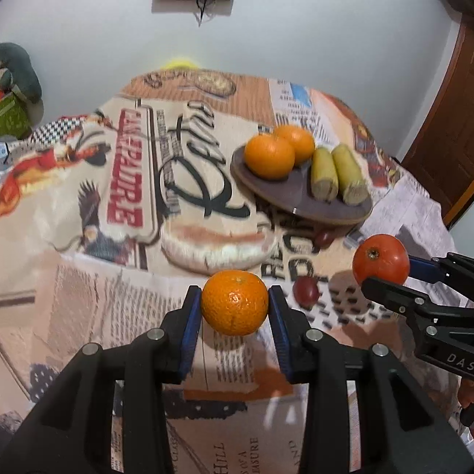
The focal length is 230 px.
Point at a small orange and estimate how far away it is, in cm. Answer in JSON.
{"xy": [234, 296], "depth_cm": 10.2}
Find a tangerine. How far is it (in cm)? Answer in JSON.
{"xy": [301, 139], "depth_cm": 27.9}
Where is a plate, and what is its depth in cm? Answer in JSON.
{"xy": [289, 194], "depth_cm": 25.5}
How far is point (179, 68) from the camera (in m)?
0.923
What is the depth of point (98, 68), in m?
0.780
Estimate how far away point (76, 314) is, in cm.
13.4
